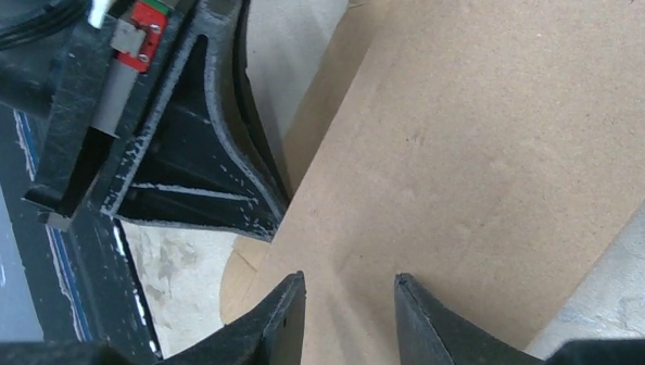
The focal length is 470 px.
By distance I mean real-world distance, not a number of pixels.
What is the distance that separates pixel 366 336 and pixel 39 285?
29.4 cm

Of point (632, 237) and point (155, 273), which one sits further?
point (155, 273)

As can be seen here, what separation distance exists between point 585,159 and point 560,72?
0.079 feet

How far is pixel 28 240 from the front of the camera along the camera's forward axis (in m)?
0.359

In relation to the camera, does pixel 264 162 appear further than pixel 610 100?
Yes

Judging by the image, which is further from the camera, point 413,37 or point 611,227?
point 413,37

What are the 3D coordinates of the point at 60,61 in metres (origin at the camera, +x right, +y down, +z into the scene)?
(-0.076, -0.035, 0.143)

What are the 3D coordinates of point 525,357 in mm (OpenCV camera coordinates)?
(36, 31, 80)

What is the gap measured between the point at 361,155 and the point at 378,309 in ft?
0.169

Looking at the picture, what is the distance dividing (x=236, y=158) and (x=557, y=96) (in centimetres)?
11.0

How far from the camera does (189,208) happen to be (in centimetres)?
20.5

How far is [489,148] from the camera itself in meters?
0.132

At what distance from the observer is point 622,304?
0.160 metres

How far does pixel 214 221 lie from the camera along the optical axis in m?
0.209

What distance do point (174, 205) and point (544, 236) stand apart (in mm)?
145

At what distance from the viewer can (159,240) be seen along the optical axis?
0.292 meters

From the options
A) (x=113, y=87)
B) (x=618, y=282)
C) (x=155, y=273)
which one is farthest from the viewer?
(x=155, y=273)

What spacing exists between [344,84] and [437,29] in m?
0.079

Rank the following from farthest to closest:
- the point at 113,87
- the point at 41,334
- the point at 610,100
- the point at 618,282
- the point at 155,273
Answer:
the point at 41,334
the point at 155,273
the point at 618,282
the point at 113,87
the point at 610,100

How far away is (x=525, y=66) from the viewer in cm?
12.6

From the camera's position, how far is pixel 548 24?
12.1 cm

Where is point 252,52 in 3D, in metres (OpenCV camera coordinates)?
(-0.035, -0.066, 0.243)

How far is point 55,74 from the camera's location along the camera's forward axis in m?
0.145
